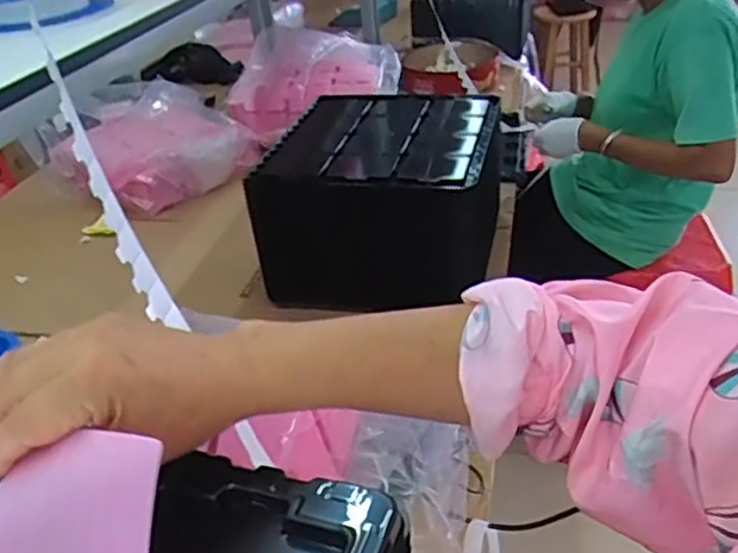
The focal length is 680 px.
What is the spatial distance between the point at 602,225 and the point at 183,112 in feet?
3.255

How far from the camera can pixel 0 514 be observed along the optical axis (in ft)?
0.891

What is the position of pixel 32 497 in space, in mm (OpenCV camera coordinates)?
(-133, 88, 265)

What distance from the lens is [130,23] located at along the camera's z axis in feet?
3.767

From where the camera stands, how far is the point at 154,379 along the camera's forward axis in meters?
0.276

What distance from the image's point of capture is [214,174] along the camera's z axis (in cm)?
149.6

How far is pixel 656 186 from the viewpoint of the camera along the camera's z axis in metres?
1.359

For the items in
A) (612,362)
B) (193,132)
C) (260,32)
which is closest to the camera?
(612,362)

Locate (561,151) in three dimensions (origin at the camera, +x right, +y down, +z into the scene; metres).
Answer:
(0.400, -0.260, 1.417)

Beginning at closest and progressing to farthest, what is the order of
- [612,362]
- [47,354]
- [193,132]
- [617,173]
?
[47,354] → [612,362] → [617,173] → [193,132]

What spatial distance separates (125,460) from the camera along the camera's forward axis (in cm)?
24.9

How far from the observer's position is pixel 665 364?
11.69 inches

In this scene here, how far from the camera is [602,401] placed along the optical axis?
327 millimetres

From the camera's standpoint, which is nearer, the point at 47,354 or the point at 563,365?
the point at 47,354

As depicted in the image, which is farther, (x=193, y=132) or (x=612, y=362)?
(x=193, y=132)

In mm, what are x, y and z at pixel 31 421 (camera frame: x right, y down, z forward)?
(-134, 58, 267)

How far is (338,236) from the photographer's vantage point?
105.1 centimetres

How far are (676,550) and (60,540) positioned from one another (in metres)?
0.276

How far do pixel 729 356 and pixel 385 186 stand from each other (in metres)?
0.694

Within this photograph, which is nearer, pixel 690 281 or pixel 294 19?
pixel 690 281

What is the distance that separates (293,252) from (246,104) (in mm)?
645

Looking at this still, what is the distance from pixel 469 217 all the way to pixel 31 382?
73.2 centimetres

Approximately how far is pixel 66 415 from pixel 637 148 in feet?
3.966
